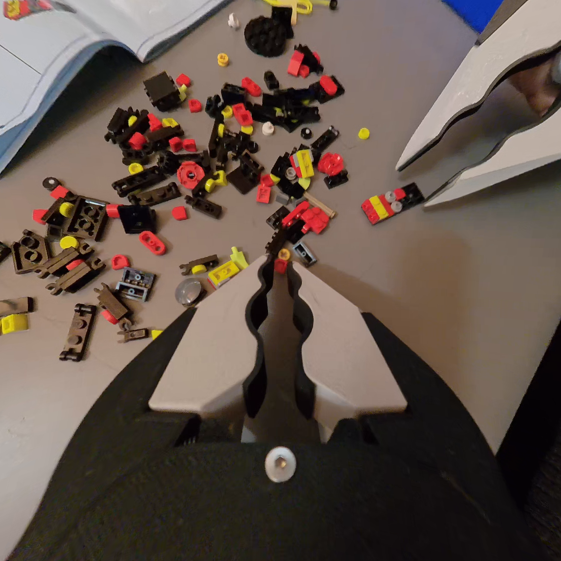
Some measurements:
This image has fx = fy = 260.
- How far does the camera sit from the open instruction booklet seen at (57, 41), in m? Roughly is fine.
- I'd say 0.15 m.
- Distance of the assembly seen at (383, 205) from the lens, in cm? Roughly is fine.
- 18 cm, roughly.
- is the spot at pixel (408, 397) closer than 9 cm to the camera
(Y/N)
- Y
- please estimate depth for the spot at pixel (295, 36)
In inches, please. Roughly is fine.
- I'd estimate 8 in.
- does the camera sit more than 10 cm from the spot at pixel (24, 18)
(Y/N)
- Y
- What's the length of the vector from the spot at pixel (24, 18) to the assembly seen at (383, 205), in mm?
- It comes to 230 mm.
